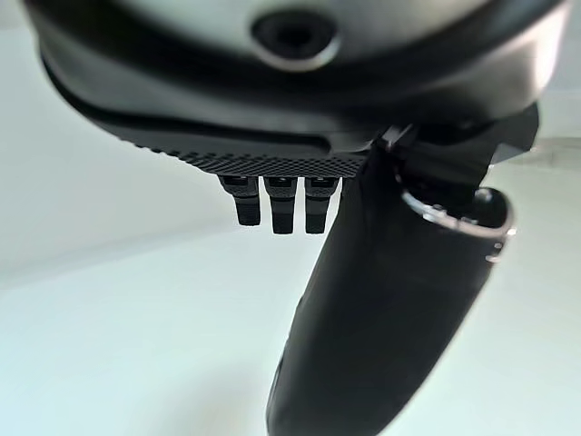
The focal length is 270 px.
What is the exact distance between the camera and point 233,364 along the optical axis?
1.497ft

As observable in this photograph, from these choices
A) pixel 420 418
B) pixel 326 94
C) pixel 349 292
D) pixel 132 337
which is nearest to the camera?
pixel 326 94

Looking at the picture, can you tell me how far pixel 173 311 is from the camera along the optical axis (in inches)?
22.23

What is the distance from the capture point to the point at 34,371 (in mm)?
470

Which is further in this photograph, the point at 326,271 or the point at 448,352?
the point at 448,352

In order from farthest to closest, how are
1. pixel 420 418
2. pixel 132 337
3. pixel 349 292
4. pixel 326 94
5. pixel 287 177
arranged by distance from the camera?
pixel 132 337, pixel 420 418, pixel 287 177, pixel 349 292, pixel 326 94

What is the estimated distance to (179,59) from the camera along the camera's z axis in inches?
1.84

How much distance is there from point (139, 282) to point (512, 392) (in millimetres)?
738

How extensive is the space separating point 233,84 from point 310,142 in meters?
0.022

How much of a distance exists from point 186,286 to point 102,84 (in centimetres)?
61.1

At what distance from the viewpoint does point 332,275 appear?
0.247 ft

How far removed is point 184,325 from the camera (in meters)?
0.532

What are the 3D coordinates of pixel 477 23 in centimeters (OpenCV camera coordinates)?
(2.7, -3.2, 4.3)

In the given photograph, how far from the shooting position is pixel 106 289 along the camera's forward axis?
63.9 centimetres

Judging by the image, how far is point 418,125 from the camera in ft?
0.205

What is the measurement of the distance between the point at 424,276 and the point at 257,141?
1.93 inches

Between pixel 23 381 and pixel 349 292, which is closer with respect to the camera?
pixel 349 292

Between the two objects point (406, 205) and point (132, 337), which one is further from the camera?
point (132, 337)

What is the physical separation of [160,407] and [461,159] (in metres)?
0.510

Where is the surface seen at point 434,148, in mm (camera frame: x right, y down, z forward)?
(30, -18, 63)

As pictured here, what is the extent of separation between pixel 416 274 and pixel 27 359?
0.720 metres

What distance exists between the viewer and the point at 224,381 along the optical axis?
1.426ft

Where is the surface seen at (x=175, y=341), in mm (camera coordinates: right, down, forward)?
(-234, 205, 504)
